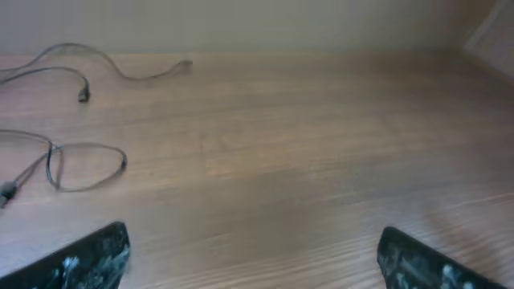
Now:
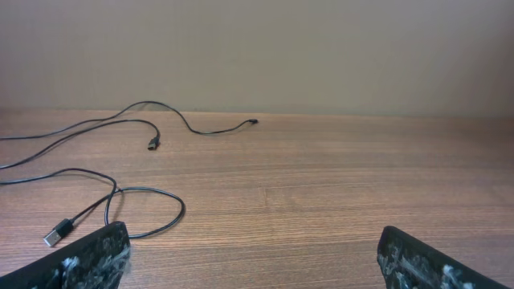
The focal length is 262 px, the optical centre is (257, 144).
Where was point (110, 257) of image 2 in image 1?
on the gripper
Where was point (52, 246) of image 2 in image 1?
[2, 206]
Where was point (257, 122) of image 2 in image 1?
[191, 63]
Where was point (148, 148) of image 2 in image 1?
[79, 100]
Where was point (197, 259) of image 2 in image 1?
[143, 201]
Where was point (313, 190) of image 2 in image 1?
[242, 131]
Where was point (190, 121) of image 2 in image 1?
[120, 65]
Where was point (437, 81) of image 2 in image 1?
[361, 16]
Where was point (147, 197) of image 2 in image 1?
[87, 152]
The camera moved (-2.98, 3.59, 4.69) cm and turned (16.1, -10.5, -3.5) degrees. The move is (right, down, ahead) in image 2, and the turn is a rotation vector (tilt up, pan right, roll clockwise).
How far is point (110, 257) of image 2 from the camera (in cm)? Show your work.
In image 1: it moves with the camera, so can't triangulate
Depth ~ 8.3 cm
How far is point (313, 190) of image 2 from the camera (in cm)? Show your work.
In image 1: (242, 131)
Lens distortion: small
Without the rotation = (242, 131) rotated by (-16.1, 10.5, 3.5) degrees = (289, 207)
Disparity in x = 289 - 313 = -24 px
Pixels from centre = 289 - 257 = 32 px
Depth = (focal length * move right - pixels from centre * move ahead) / disparity = (262 * (-2.98) - 32 * 4.69) / (-24) = (-780.76 - 150.08) / (-24) = -930.84 / (-24) = 38.8 cm
